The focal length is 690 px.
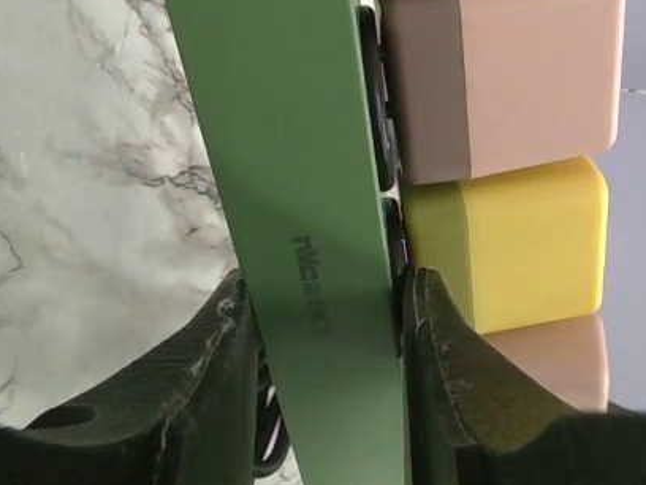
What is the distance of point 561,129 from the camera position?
141 millimetres

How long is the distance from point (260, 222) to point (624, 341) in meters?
0.819

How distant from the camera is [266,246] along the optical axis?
0.125 meters

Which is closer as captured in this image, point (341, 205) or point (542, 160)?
point (341, 205)

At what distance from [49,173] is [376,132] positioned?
0.425 feet

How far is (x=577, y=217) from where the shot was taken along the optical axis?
0.495ft

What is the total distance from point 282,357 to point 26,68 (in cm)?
12.4

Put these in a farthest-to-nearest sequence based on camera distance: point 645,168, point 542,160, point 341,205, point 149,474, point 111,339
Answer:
point 645,168, point 111,339, point 542,160, point 341,205, point 149,474

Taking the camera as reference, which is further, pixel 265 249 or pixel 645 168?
pixel 645 168

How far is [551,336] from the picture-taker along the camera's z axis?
6.54 inches

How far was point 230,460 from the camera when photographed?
0.091 metres

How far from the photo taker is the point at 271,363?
13.8cm

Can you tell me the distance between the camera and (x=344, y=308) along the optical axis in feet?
0.437

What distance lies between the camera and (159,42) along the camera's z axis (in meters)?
0.248

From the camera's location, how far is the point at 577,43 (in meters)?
0.130

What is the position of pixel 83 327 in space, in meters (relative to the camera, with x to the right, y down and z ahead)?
(-0.081, 0.029, 0.242)

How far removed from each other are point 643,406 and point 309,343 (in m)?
0.792

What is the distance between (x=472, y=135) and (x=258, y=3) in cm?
5.7

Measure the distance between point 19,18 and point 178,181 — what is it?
91 mm

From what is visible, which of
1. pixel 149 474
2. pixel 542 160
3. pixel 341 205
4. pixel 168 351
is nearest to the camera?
pixel 149 474

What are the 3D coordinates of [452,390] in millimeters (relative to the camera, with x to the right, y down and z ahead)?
(15, 18, 82)

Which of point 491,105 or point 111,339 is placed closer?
point 491,105

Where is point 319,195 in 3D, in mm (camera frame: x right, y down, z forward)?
(0, -8, 121)
